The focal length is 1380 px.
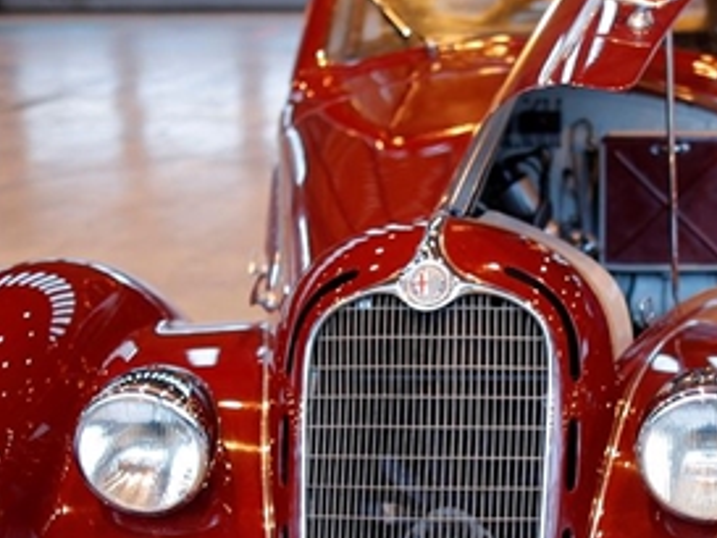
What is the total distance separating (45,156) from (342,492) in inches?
319

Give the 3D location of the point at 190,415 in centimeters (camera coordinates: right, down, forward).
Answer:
(-26, 23, 218)

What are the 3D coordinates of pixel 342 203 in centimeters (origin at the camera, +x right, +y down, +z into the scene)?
(-4, -17, 359)

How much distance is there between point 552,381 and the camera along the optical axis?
2.05 m

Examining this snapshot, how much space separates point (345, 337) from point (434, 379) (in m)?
0.15

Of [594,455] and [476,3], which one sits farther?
[476,3]

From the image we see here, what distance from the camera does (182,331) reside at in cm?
263

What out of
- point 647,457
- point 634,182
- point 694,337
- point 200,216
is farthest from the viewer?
point 200,216

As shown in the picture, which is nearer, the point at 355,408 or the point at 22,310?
the point at 355,408

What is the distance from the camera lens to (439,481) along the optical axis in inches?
80.7

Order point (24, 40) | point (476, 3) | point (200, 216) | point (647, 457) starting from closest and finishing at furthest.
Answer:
point (647, 457) → point (476, 3) → point (200, 216) → point (24, 40)

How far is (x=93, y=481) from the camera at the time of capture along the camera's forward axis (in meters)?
2.19

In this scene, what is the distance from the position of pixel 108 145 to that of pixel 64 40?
852 centimetres

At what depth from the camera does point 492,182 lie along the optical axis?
337 cm

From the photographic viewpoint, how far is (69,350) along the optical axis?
2.53 meters

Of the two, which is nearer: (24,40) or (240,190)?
(240,190)

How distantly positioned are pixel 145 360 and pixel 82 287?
238mm

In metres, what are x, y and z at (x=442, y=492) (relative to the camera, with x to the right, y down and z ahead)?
(0.12, 0.33, 2.05)

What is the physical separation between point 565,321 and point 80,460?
2.57ft

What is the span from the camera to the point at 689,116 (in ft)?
12.0

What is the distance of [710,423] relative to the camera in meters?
1.96

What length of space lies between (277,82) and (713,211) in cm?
988

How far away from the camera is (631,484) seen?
207 cm
